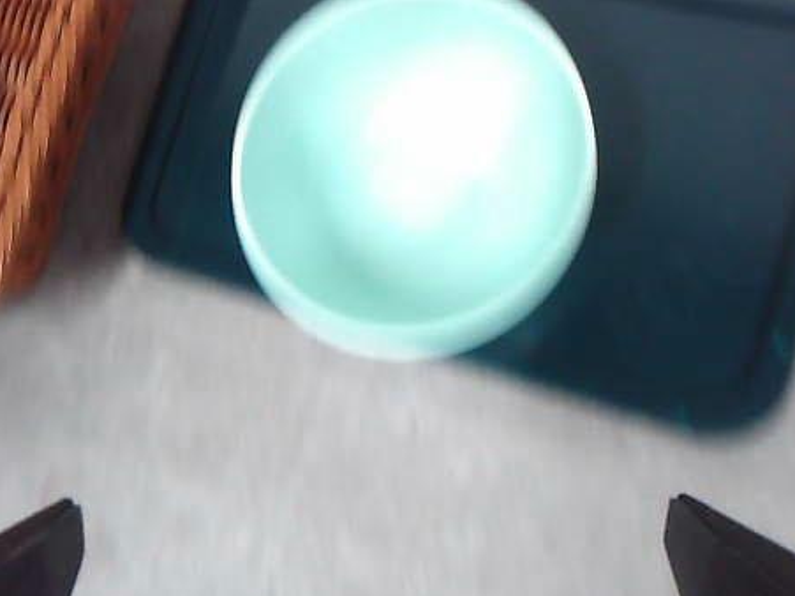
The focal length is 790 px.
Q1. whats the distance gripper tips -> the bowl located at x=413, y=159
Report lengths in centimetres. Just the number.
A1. 21.5

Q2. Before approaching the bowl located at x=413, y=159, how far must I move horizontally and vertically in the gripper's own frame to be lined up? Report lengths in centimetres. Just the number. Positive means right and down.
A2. (1.5, -2.2)

